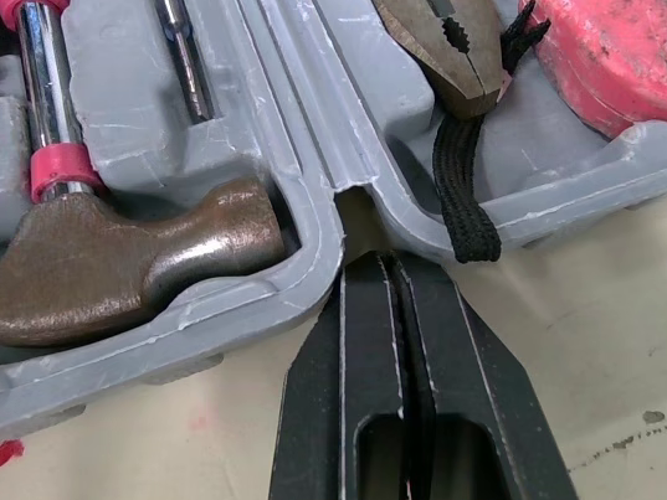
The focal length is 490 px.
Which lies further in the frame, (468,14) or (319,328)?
(468,14)

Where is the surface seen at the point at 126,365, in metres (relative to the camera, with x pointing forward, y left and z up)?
(0.079, 0.034, -0.019)

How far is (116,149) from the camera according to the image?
0.316 ft

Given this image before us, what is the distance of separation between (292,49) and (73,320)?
68mm

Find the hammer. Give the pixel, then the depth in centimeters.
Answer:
[102, 267], 8.6 centimeters

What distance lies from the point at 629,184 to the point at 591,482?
0.056 m

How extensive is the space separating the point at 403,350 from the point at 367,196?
34 millimetres

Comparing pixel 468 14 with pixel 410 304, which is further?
pixel 468 14

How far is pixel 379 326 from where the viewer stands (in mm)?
72

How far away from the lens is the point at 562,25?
10.6 centimetres

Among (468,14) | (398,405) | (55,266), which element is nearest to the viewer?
(398,405)

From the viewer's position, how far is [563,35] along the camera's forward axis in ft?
0.348

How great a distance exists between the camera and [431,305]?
7.5 cm

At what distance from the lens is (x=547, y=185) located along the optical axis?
91 mm

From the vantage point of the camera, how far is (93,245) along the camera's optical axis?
87 mm

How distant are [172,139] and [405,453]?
0.074m

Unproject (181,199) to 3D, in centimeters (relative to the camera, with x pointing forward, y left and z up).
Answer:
(10.3, 3.2, 1.1)

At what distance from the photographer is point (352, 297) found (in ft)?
0.261
